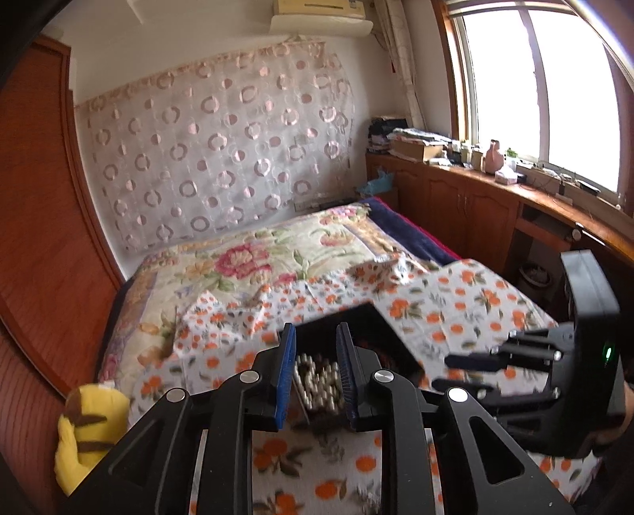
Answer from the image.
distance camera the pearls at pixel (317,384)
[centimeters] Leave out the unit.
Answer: 26
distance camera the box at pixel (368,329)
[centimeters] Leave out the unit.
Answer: 32
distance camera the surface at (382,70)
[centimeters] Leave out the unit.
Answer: 169
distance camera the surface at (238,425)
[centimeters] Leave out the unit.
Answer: 5
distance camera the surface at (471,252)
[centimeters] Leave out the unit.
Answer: 136
